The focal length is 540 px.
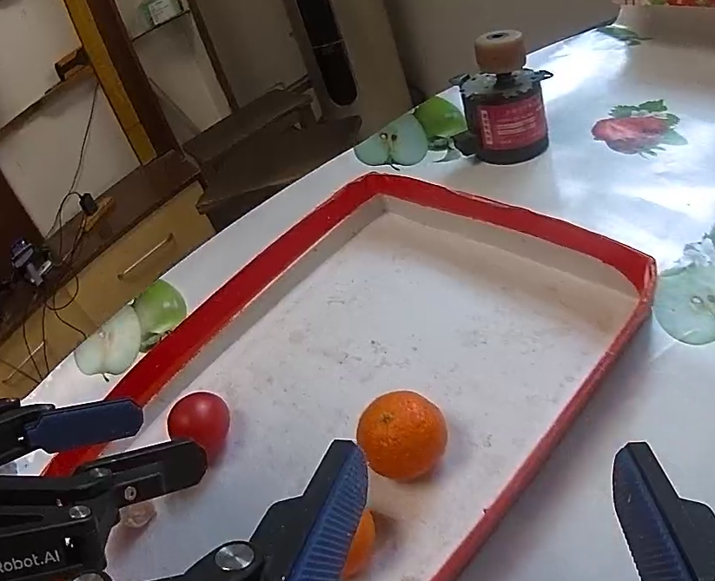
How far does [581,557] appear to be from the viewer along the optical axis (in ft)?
0.533

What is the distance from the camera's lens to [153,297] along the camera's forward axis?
14.10 inches

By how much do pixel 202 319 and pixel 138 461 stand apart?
139 mm

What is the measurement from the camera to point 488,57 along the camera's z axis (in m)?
0.321

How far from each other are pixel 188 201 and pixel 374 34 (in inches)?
35.58

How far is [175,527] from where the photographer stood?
235 millimetres

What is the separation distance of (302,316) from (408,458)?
0.446ft

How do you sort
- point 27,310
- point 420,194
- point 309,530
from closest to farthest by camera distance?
point 309,530, point 420,194, point 27,310

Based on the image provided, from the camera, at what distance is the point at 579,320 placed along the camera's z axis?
9.39 inches

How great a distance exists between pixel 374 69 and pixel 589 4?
87.5 centimetres

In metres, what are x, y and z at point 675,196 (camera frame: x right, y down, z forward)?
(0.190, -0.060, 0.280)

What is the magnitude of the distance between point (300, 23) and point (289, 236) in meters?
1.751

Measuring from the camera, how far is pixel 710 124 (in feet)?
1.064

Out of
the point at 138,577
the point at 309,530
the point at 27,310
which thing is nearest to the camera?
the point at 309,530

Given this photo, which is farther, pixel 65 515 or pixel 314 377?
pixel 314 377

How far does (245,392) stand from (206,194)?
1088 millimetres

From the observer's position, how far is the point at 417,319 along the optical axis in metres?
0.276

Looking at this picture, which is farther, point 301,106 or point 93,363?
point 301,106

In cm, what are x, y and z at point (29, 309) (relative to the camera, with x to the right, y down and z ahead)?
(-109.5, 4.6, 152.4)

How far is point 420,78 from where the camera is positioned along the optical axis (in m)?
2.162

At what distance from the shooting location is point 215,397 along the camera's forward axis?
25.9 cm

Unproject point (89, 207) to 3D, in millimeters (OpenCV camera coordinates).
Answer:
(-988, -301, 1758)

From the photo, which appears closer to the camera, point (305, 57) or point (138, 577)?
point (138, 577)
